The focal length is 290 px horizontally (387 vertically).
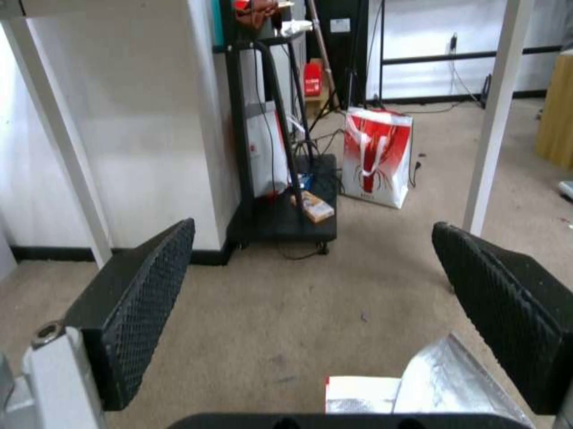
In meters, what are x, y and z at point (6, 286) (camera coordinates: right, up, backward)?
(-1.069, -0.198, -1.087)

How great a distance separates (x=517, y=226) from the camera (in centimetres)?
112.0

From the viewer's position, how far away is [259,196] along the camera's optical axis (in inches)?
47.50

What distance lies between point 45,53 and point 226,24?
55.8 centimetres

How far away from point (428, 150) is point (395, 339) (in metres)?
1.297

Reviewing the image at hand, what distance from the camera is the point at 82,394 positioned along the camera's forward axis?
0.058m

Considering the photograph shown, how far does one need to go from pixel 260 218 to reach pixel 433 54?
226.8 centimetres

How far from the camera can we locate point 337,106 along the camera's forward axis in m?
2.711

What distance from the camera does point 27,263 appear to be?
118.8 cm

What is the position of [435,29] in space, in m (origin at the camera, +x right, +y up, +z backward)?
(1.278, 1.222, -2.484)

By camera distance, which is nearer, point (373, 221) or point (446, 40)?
point (373, 221)

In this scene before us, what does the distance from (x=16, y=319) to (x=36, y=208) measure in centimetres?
32.7

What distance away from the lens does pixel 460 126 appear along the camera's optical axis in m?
2.109

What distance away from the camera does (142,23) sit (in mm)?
811

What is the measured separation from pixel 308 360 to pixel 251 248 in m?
0.472

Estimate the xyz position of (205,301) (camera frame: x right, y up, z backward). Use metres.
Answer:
(-0.269, -0.207, -0.941)

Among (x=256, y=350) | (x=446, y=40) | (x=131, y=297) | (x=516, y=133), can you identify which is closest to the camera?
(x=131, y=297)

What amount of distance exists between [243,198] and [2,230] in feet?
3.146

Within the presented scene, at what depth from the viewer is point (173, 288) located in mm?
95

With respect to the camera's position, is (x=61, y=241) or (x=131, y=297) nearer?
(x=131, y=297)

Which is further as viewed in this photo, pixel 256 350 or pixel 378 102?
pixel 378 102

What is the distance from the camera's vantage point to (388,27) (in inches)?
99.47

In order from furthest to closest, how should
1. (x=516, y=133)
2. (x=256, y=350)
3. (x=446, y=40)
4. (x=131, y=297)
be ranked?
(x=446, y=40) > (x=516, y=133) > (x=256, y=350) > (x=131, y=297)
